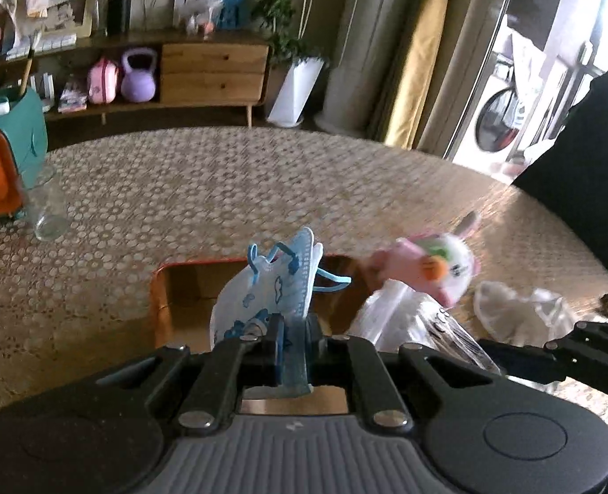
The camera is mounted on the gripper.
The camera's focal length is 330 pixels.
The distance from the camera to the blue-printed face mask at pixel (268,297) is 6 in.
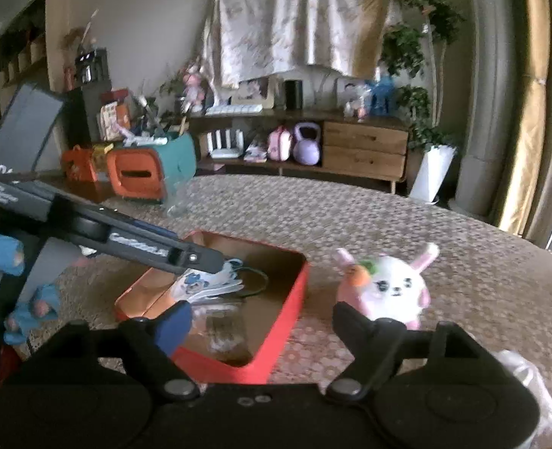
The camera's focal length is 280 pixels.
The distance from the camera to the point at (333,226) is 21 in.
